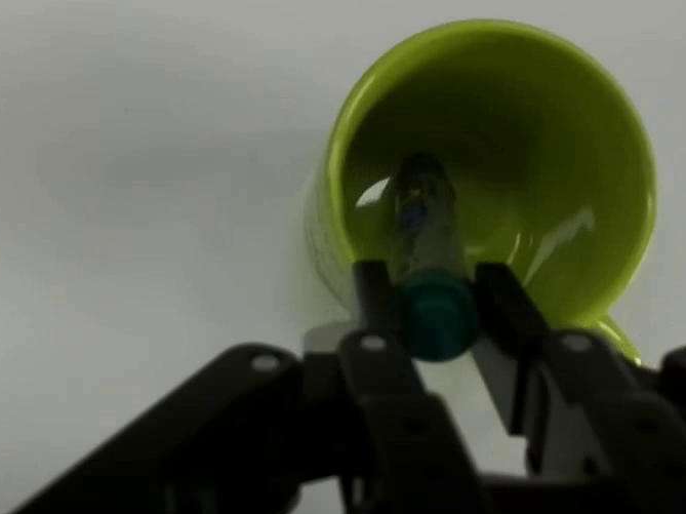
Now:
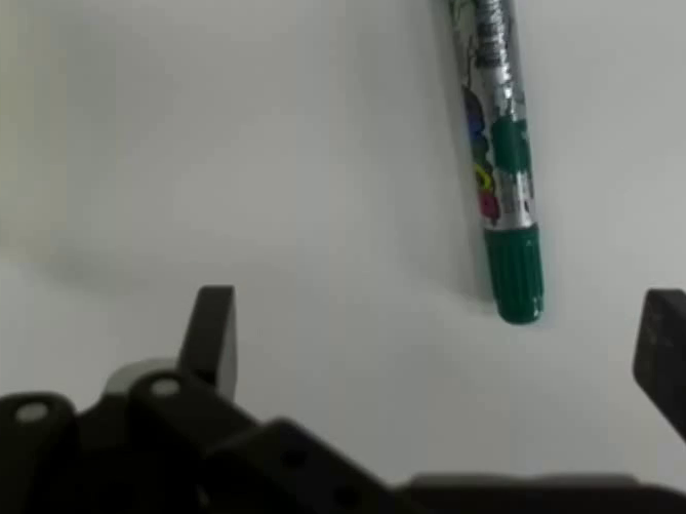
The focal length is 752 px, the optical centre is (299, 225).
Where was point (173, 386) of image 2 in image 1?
on the gripper
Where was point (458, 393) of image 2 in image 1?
out of view
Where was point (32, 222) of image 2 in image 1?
hidden
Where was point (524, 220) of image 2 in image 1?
out of view
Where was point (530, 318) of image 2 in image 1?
out of view
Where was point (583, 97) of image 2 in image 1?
out of view
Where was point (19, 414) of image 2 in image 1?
on the gripper
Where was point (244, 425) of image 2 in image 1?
on the gripper
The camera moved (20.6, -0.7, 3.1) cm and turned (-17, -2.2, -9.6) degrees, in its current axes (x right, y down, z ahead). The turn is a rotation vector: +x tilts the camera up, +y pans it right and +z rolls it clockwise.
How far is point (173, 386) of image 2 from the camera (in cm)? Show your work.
In image 1: it moves with the camera, so can't triangulate
Depth ≈ 11.5 cm
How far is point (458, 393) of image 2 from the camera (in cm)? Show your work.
In image 1: out of view, so can't triangulate
Depth ≈ 26.6 cm
